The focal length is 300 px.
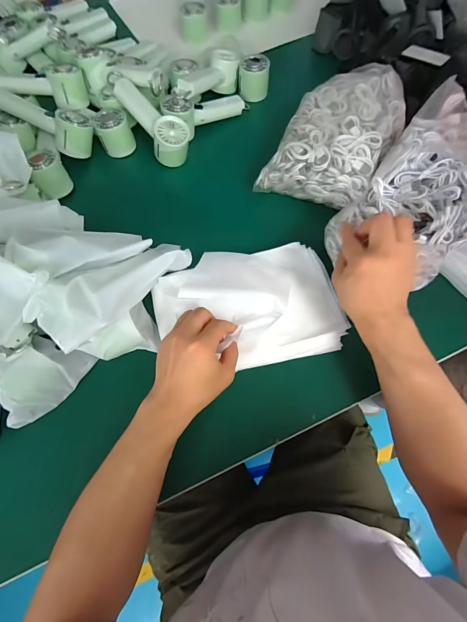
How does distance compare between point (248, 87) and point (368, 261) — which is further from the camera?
point (248, 87)

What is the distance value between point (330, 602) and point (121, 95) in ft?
2.557

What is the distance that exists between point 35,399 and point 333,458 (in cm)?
47.4

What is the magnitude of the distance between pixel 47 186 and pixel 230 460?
546mm

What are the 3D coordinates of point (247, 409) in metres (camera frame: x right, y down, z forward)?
(0.020, 0.141, 0.432)

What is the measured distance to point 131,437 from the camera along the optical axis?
337 millimetres

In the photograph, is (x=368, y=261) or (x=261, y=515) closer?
(x=368, y=261)

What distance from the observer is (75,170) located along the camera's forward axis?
600 mm

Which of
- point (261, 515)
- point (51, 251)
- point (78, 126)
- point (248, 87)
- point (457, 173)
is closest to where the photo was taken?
point (51, 251)

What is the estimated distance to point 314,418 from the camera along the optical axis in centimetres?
41.4

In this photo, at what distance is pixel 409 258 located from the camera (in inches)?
13.78

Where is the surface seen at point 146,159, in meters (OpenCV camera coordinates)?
(-0.184, -0.321, 0.637)

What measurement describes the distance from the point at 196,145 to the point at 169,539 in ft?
2.380

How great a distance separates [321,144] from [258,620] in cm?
58.7

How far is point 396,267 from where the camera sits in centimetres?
34.7

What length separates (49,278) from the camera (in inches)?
14.42

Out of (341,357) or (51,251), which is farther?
(341,357)

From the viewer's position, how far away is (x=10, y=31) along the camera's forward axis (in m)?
0.682

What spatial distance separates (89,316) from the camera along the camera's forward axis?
37.4 cm

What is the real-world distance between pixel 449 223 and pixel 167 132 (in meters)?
0.483

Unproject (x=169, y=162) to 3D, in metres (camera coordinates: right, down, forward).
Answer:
(-0.125, -0.289, 0.586)

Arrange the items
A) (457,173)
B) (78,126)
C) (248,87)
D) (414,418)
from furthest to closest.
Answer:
(248,87)
(78,126)
(457,173)
(414,418)

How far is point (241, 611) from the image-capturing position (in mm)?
287
